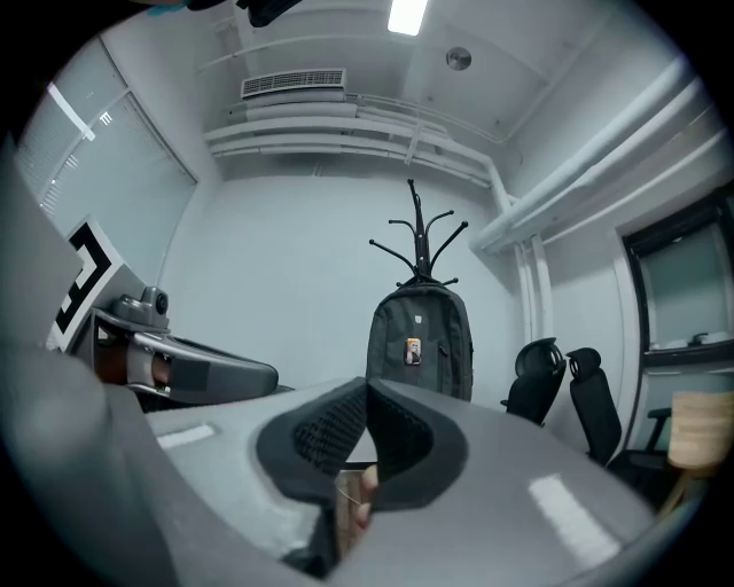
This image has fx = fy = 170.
- So how far away from us is point (332, 151) in this picture?
- 132 centimeters
- depth from camera for point (343, 374)
- 119 centimeters
- how far apart point (312, 145) and point (368, 276)
- 134 centimeters
